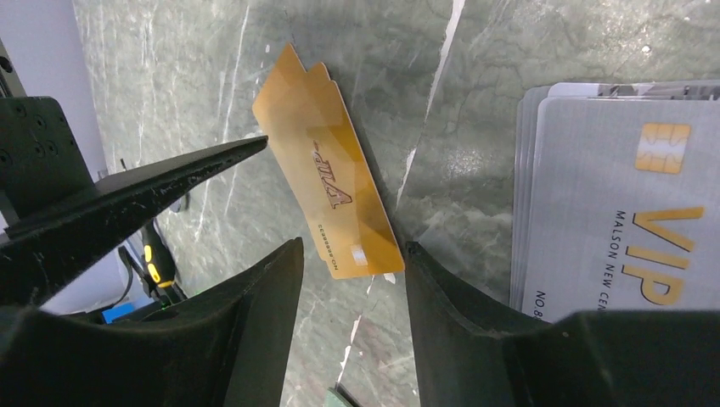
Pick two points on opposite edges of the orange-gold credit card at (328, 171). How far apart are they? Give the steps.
Real size ≈ 11.4 cm
Edge pixels: (277, 61), (376, 273)
Size in pixels = sqrt((376 - 277)^2 + (273 - 61)^2) = 234 px
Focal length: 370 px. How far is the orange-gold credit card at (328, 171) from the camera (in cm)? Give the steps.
Distance from the camera = focal length * real size / size in pixels = 370 * 11.4 / 234 = 18.0 cm
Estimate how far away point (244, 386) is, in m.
0.080
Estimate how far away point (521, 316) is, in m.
0.074
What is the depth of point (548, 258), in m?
0.109
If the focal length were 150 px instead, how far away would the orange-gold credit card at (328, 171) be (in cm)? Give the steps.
Distance from the camera = focal length * real size / size in pixels = 150 * 11.4 / 234 = 7.3 cm
